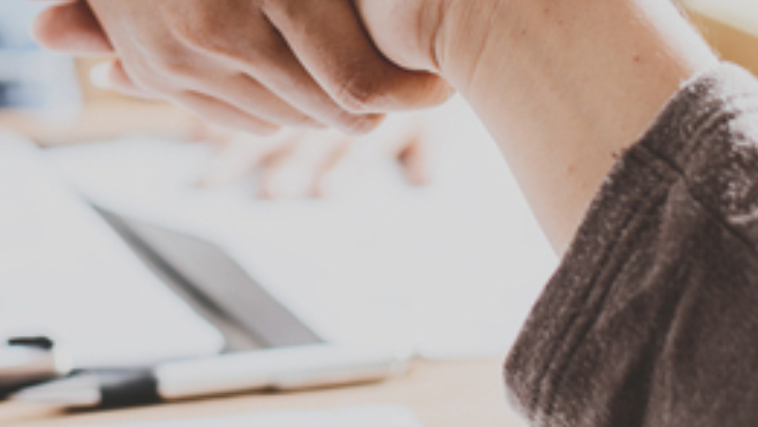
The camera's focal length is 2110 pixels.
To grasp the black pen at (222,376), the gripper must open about 0.011 m.
